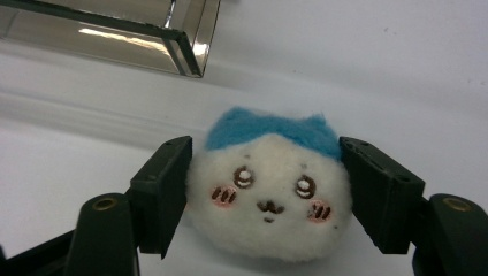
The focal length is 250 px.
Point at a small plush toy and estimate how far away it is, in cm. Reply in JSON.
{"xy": [269, 201], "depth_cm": 6.9}
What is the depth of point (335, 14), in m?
0.14
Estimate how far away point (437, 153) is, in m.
0.12
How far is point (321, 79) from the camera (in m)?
0.13
